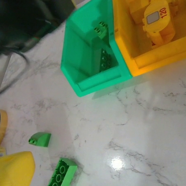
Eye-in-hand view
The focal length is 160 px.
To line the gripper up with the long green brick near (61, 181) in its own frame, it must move 182 millimeters down.
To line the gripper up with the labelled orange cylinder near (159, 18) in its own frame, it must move 82 millimeters up.
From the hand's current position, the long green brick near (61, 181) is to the left.
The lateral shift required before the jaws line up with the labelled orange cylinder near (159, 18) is 67 millimeters to the right.
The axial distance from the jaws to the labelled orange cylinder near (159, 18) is 196 millimeters.
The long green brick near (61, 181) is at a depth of 285 millimeters.
